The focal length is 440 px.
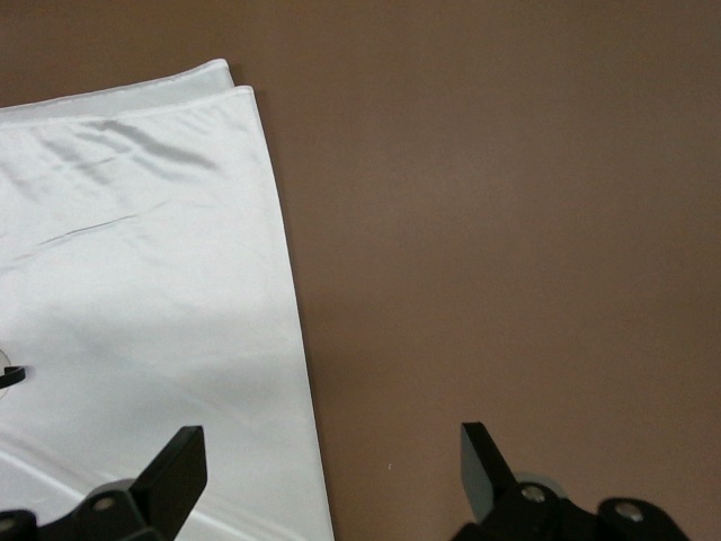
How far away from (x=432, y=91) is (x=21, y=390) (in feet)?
2.223

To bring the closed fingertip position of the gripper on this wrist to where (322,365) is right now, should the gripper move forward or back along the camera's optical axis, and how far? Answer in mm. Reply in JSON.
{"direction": "forward", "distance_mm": 426}

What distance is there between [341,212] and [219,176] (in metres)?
0.166

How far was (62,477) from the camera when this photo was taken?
23.33 inches

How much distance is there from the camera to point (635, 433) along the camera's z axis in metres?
0.598

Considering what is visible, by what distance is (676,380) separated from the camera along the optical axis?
59.2 centimetres

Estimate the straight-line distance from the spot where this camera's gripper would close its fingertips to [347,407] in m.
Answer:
0.449

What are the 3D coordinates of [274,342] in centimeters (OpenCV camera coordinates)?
(-11.9, 9.3, 58.4)

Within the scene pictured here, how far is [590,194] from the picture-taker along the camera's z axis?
0.572 meters

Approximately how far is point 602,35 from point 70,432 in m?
0.882

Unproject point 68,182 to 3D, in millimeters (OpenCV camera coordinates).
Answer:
(-386, -118, 564)

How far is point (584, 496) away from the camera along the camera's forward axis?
605mm

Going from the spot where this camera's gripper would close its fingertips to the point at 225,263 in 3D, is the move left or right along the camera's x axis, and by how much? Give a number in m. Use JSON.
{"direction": "left", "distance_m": 0.171}

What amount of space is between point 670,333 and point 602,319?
0.319ft

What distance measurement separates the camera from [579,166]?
1.866 feet

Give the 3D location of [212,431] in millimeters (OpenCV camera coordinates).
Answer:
(-206, 217, 593)

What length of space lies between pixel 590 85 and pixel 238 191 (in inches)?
18.82

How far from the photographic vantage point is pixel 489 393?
0.593m

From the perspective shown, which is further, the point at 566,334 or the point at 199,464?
the point at 566,334

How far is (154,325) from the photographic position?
58.1 cm

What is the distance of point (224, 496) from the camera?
600 millimetres

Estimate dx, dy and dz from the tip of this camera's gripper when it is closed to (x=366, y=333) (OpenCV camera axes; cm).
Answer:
(1.5, 2.2, 42.2)

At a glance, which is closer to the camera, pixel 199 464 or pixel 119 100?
pixel 199 464

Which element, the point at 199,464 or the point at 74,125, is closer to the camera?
the point at 199,464

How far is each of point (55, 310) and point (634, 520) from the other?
67.5 cm
